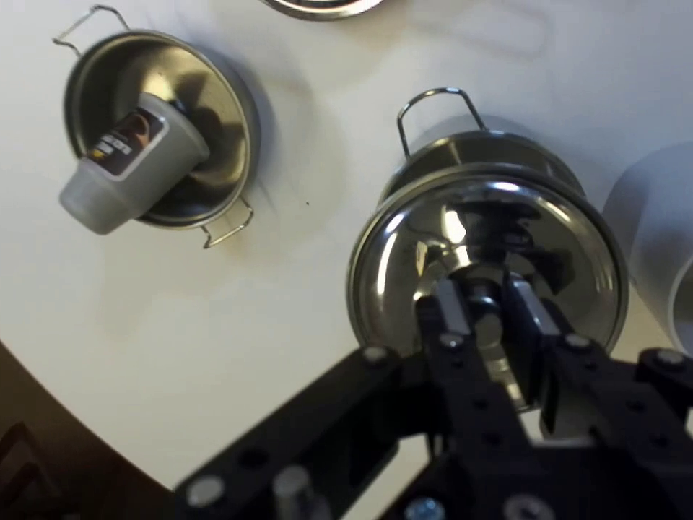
Depth estimate for the small grey container at (x=158, y=166), please. I need it in mm. ~274 mm
Depth estimate for the shiny round lid at (x=418, y=217), please. I need it in mm. ~183 mm
Depth estimate for the spot at (x=112, y=171), please. I need it in mm. ~264 mm
Depth estimate for the spot at (x=486, y=94), please. I need it in mm. ~271 mm
Depth estimate for the spot at (x=332, y=232), please. I need it in mm. ~323 mm
Depth estimate for the spot at (x=674, y=358), please. I need it in mm. ~116 mm
